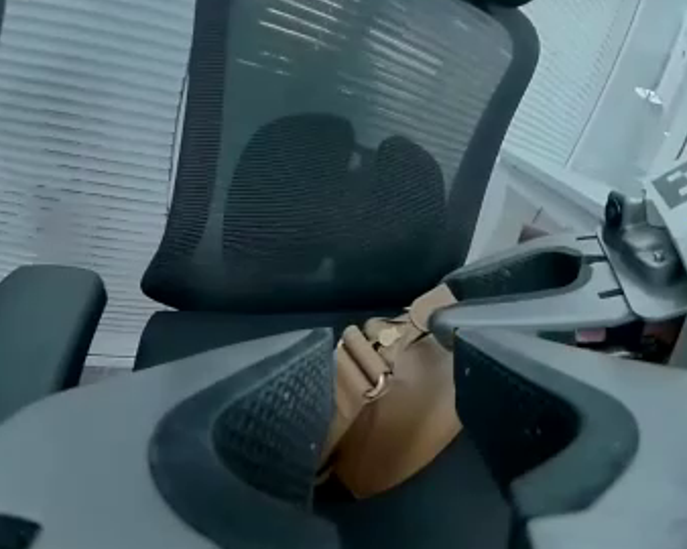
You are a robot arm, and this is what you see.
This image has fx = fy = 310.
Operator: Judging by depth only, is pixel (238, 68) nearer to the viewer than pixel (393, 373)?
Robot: no
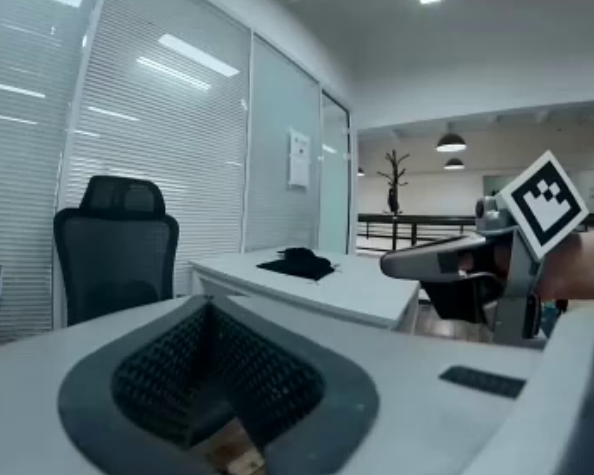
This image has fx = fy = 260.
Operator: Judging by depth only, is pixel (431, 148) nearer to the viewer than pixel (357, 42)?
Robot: no
